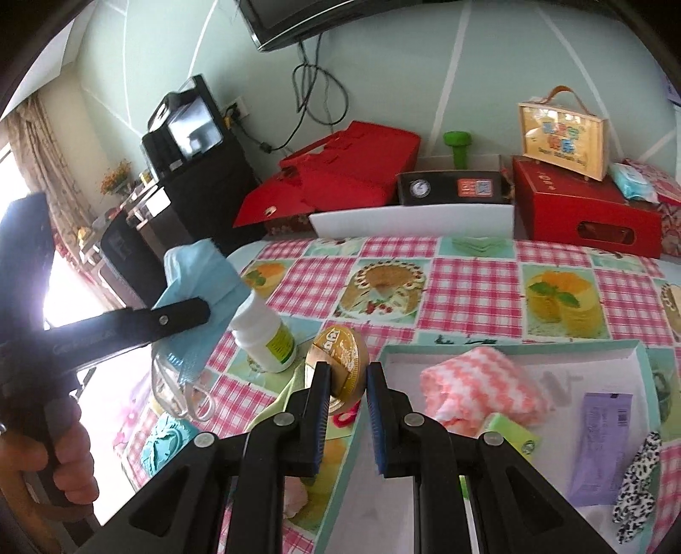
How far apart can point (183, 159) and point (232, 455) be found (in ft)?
2.796

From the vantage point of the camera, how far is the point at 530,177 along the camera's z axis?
1.209ft

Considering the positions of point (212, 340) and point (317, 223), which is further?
point (317, 223)

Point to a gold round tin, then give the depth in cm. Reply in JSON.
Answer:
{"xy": [341, 354], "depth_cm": 12.1}

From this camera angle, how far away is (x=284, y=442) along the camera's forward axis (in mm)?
71

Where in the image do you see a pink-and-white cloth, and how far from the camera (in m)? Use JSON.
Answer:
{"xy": [481, 388], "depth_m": 0.161}

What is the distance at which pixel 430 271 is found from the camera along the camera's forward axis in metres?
0.338

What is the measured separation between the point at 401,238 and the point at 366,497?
364mm

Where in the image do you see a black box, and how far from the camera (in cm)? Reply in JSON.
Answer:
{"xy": [451, 188], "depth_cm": 37.4}

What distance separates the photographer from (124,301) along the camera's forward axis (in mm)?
723

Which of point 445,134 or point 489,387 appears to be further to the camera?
point 445,134

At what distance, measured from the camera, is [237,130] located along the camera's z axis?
2.441 feet

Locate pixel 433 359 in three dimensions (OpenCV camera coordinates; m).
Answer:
(0.086, 0.058, 0.240)

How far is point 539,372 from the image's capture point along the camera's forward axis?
0.191 meters

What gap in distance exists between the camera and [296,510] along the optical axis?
171 mm

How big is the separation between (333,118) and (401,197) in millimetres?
421

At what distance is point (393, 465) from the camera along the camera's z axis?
0.063 metres

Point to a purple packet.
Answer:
(602, 439)

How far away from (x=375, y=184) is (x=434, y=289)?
0.227 m

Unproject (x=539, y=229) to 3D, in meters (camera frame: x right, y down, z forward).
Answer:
(0.334, -0.121, 0.346)

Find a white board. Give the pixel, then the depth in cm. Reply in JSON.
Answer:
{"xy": [413, 222], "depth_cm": 43.4}

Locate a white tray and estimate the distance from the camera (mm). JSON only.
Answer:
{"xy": [511, 350], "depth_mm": 199}

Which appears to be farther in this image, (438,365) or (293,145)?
(293,145)
